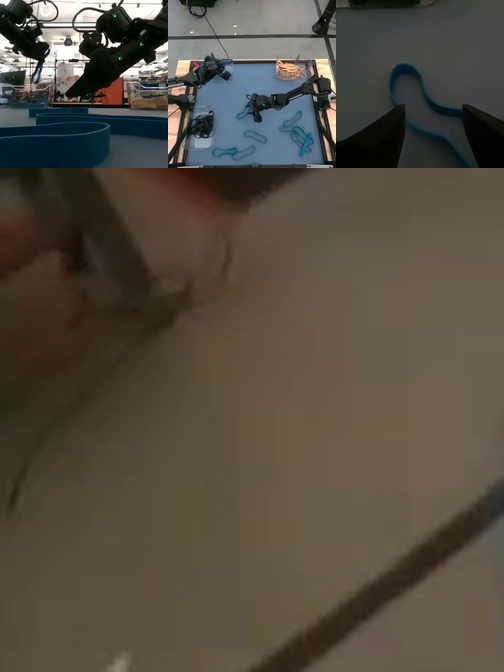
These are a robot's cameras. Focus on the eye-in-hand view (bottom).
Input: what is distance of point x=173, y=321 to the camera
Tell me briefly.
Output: Close to 9.0ft.
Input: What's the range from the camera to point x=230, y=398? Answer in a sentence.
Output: That's 7.7ft.
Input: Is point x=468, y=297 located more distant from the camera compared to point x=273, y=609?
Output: yes
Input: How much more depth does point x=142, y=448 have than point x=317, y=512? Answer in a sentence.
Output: It's 1.3ft farther away.
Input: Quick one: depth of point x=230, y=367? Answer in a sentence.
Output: It's 8.0ft away.
